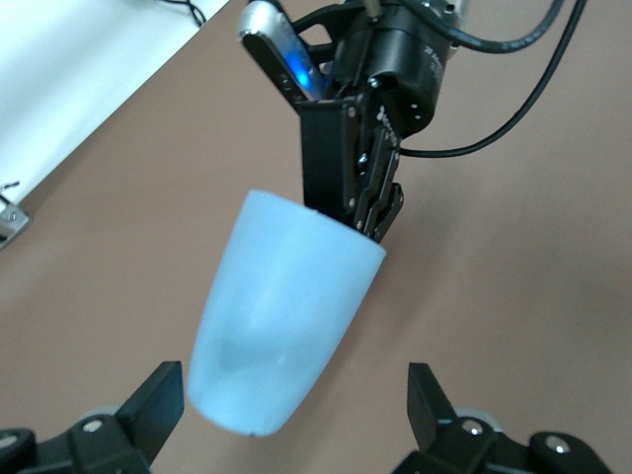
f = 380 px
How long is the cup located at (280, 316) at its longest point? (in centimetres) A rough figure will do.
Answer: 13 centimetres or so.
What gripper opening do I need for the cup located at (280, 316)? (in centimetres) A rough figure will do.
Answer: About 8 centimetres across.
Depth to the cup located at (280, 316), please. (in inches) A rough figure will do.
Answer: Around 8 inches.
